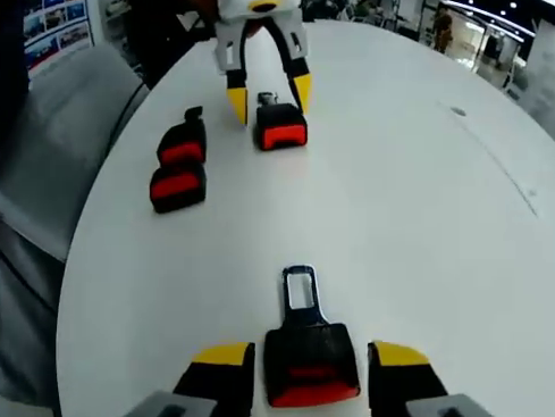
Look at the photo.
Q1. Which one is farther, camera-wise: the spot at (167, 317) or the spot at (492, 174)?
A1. the spot at (492, 174)

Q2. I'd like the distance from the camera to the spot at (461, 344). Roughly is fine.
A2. 11 cm

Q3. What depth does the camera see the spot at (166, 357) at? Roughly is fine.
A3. 13 cm

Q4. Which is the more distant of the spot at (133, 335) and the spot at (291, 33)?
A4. the spot at (291, 33)

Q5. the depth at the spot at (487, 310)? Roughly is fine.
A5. 12 cm

